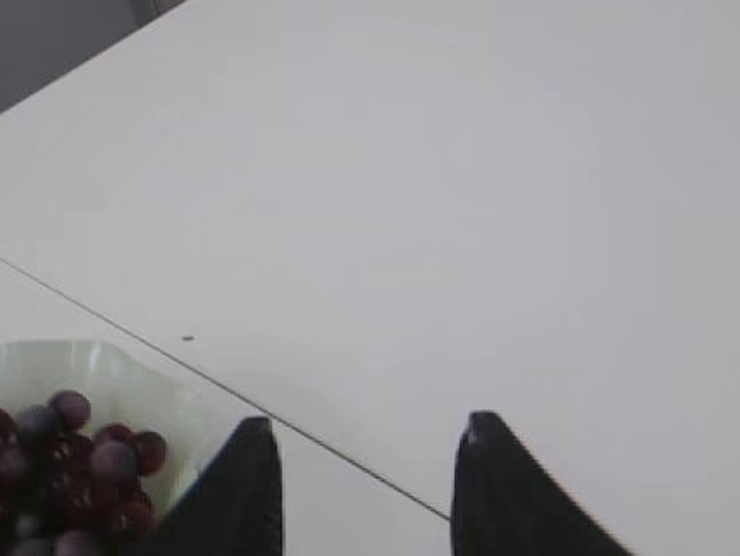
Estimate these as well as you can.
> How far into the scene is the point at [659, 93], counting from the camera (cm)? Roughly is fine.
around 57 centimetres
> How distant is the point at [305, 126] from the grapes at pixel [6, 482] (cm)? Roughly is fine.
around 35 centimetres
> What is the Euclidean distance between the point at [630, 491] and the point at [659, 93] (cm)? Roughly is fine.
around 31 centimetres
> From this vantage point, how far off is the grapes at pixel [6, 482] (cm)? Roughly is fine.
around 35 centimetres
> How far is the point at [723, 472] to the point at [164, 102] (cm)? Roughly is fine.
around 51 centimetres
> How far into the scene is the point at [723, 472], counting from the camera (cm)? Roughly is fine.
around 35 centimetres
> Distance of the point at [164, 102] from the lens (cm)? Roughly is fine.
around 69 centimetres
